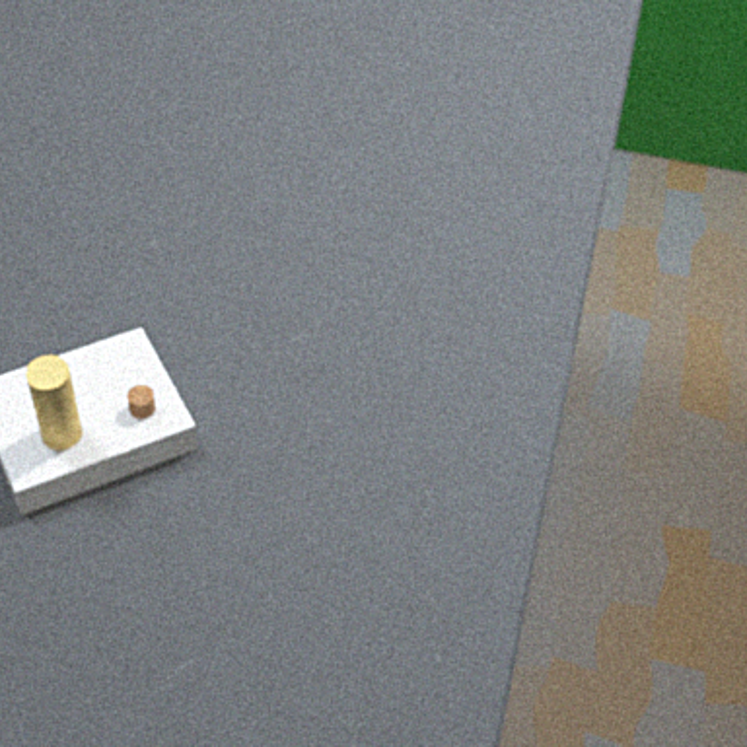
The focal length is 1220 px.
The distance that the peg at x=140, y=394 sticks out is 0.9 centimeters.
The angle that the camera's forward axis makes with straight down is 41 deg.
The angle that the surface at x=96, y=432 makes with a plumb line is 90 deg.
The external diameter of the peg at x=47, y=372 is 1.7 centimeters.
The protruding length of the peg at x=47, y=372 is 3.9 centimeters.
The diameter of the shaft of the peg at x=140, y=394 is 1.2 centimeters.
